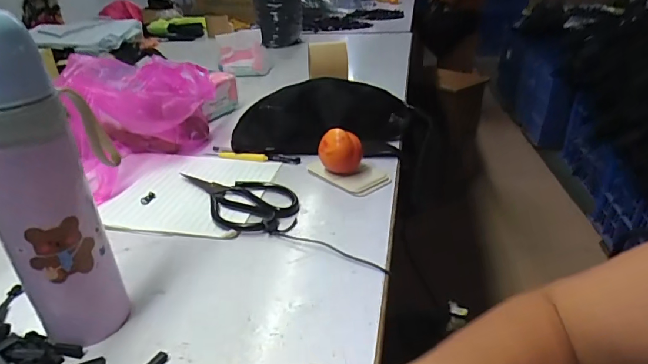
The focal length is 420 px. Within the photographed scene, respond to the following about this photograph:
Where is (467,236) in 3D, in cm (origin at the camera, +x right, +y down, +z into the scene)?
(69.9, 26.4, 204.3)

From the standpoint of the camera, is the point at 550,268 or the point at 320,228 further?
the point at 550,268

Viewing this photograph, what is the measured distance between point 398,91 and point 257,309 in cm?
141.0

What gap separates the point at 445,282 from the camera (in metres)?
1.998

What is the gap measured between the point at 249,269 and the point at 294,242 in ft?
0.184

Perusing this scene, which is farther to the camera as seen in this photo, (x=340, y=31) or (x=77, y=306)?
(x=340, y=31)

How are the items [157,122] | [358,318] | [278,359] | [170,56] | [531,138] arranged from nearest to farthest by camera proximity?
[278,359] → [358,318] → [157,122] → [170,56] → [531,138]

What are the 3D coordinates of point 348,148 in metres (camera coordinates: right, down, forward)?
(0.032, -0.043, 0.538)

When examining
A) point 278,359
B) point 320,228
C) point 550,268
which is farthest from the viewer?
point 550,268

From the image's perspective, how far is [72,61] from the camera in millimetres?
571

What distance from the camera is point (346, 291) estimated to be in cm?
38.1

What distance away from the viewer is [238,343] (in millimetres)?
336

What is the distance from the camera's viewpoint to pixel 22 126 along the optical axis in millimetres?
270

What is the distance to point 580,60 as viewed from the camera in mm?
1633

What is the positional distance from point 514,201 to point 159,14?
1.818m

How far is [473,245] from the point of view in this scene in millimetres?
2037

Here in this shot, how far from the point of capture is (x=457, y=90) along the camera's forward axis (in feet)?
5.822

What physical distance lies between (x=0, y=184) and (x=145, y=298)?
0.161m

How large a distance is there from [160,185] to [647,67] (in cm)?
139.5

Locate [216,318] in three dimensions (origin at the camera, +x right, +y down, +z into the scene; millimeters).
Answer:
(-93, 117, 361)

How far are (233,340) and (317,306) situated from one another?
7.5cm

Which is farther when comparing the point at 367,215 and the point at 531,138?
the point at 531,138

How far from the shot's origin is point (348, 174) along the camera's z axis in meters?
0.556
